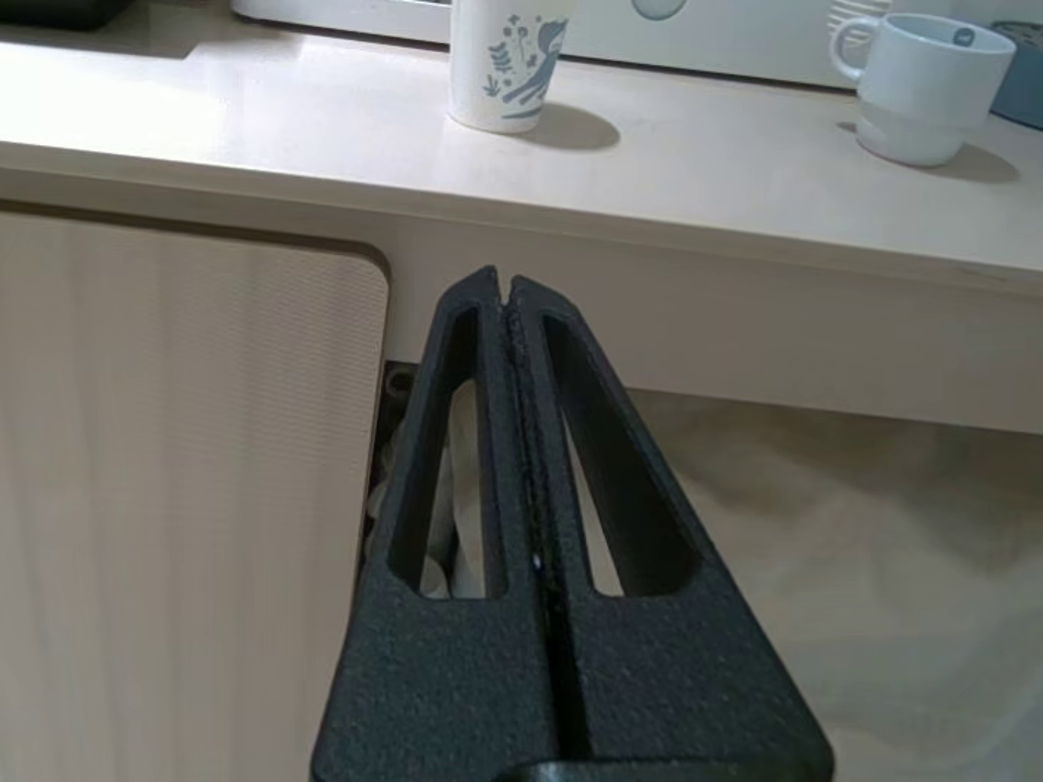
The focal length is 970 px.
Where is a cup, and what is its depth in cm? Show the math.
Location: (930, 77)
Edges: (834, 64), (988, 108)
Apparent size = sqrt((988 - 834)^2 + (108 - 64)^2) = 160 px
True size: about 9.2 cm
Distance from the camera = focal length * true size / apparent size = 970 * 9.2 / 160 = 55.8 cm
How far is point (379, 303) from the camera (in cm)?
49.2
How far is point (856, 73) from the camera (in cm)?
60.3
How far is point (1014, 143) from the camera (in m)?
0.65
